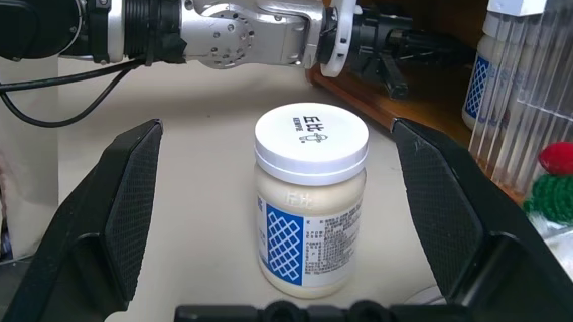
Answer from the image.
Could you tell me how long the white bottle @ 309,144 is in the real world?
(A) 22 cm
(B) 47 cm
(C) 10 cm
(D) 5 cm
(C)
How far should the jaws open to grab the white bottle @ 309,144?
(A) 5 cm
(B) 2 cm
(A)
